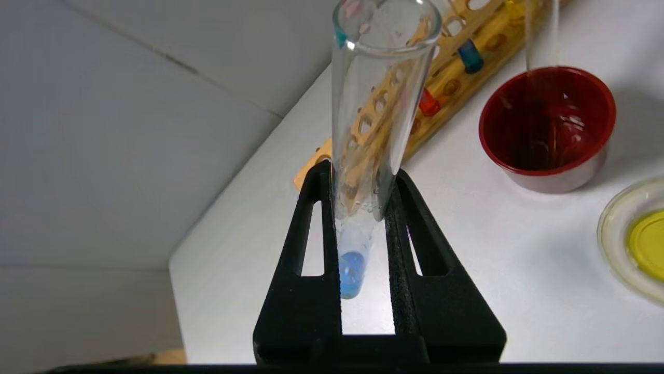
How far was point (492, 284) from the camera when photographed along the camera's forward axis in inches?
12.21

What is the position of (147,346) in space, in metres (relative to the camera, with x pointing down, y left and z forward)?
(0.438, 0.491, 0.897)

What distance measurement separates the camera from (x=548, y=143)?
30.2 centimetres

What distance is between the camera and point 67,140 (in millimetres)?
438

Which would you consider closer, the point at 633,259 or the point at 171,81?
the point at 633,259

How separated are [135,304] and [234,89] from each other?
1.839 ft

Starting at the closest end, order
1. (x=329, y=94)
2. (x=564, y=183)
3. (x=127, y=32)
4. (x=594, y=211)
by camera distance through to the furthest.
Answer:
(x=564, y=183)
(x=594, y=211)
(x=127, y=32)
(x=329, y=94)

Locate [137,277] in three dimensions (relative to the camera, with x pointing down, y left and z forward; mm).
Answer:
(191, 394, 685)

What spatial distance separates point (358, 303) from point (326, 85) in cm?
31.9

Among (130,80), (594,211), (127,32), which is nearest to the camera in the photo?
(594,211)

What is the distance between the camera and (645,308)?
0.246 meters

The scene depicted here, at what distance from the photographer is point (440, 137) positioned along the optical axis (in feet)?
1.241

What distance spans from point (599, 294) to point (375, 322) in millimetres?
208

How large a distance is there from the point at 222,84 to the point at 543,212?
1.426ft

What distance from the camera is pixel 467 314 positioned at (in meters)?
0.071

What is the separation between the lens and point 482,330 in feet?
0.222

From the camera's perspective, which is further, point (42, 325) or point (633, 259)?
point (42, 325)

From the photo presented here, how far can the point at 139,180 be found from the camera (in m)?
0.533

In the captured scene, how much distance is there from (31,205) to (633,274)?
2.271ft

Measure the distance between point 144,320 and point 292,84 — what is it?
67.9cm

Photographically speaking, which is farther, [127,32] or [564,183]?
[127,32]

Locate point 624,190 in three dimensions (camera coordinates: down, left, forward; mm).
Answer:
(5, -241, 269)

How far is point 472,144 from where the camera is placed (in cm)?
35.5
